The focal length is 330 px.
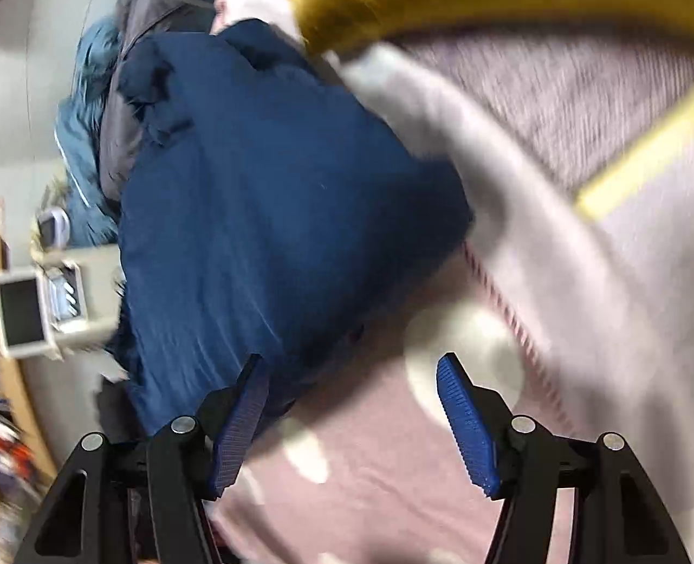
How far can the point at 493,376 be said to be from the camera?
148 mm

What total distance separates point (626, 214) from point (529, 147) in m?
0.049

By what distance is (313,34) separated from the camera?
141 millimetres

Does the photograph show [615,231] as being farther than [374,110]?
No

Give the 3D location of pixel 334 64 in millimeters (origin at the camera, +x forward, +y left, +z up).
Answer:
(172, 8, 132)

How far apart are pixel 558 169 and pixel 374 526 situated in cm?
30.3

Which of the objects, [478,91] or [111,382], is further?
[111,382]

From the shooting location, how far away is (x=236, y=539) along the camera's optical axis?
54.2 centimetres

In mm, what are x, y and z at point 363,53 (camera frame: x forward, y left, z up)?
(155, -9, 128)

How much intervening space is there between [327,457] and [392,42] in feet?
1.034

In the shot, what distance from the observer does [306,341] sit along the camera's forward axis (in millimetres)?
130

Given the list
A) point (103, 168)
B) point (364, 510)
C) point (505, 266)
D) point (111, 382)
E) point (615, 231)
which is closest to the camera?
point (615, 231)

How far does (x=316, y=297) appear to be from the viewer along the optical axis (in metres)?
0.121

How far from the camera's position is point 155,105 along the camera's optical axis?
199 mm

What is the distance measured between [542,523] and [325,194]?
10.7 cm

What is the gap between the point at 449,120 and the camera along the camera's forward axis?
0.129 meters

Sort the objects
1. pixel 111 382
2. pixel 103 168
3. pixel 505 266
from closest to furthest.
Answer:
1. pixel 505 266
2. pixel 111 382
3. pixel 103 168

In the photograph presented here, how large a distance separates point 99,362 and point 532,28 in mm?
2057

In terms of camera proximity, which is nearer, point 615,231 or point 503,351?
point 615,231

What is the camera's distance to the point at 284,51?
0.167 m

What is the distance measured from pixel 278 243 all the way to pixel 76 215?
6.596 ft

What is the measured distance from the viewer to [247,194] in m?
0.127

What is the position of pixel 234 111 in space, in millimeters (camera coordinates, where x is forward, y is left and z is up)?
(128, 50, 75)
